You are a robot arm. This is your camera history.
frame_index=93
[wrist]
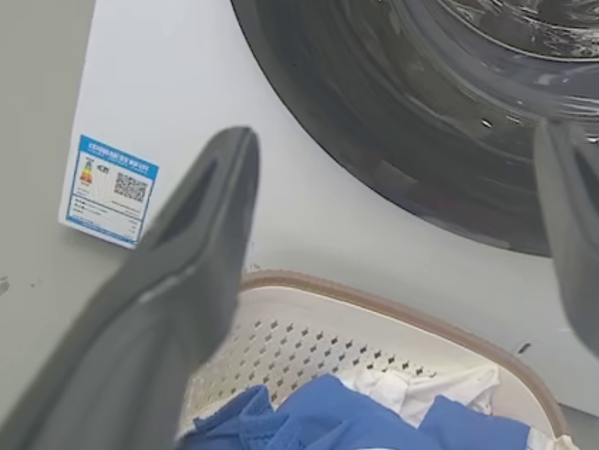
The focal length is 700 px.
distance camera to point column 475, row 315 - 65 cm
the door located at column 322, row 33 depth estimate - 46 cm
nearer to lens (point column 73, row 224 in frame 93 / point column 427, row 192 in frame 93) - point column 427, row 192 in frame 93
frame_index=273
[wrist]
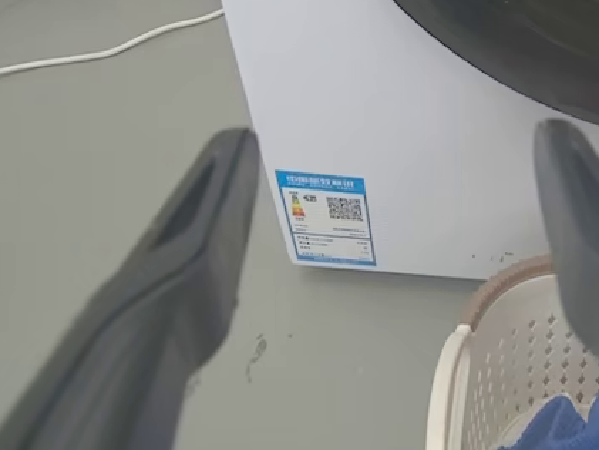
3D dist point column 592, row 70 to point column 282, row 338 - 36 cm
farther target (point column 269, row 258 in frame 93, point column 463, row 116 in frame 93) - point column 269, row 258 in frame 93
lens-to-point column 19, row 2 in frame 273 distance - 109 cm
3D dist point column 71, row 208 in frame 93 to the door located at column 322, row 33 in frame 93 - 33 cm
